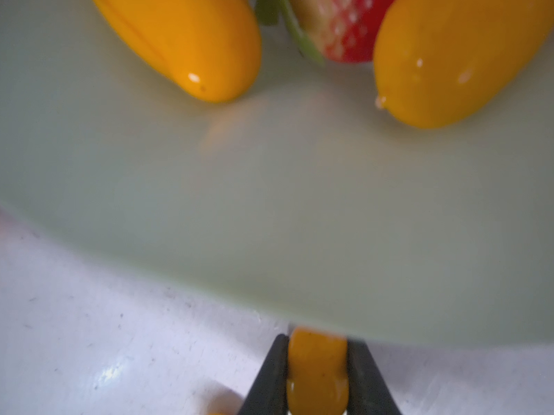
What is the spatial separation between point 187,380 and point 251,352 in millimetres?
36

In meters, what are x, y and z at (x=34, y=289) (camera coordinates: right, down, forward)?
(-0.116, 0.037, 0.121)

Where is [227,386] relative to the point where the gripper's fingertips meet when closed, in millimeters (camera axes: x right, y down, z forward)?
(-35, 23, 13)

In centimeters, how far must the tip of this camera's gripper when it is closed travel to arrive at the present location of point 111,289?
9.1

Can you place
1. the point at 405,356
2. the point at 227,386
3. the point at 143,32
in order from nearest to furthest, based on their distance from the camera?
1. the point at 143,32
2. the point at 405,356
3. the point at 227,386

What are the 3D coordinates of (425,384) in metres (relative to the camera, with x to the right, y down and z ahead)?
(0.058, 0.064, 0.085)

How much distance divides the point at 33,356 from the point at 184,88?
15.7cm

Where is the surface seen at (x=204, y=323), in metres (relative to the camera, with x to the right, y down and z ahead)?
(-0.031, 0.047, 0.104)

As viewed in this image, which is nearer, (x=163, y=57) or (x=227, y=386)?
(x=163, y=57)

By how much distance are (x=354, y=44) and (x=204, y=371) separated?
13.1 centimetres

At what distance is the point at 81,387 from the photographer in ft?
0.410

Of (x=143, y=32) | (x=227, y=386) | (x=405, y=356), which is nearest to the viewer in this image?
(x=143, y=32)

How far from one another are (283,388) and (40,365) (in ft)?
0.454

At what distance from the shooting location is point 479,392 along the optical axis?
8.1 centimetres

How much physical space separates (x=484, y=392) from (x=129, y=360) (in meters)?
0.152

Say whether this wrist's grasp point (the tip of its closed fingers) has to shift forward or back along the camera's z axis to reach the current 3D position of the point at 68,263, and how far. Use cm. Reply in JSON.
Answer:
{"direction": "forward", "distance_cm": 2.1}

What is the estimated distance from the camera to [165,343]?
4.32 inches

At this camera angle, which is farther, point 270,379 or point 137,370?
point 137,370

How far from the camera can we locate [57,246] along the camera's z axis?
0.114 metres

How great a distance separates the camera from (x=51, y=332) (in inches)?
4.86

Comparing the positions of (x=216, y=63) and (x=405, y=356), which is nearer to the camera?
(x=216, y=63)

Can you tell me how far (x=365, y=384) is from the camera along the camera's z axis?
63 millimetres

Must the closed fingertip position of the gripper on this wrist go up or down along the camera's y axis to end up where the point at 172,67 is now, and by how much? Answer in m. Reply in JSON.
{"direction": "up", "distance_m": 0.083}

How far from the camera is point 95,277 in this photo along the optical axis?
11.2 centimetres

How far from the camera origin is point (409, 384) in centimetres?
8.7

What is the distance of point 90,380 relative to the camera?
0.404ft

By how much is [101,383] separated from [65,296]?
44 mm
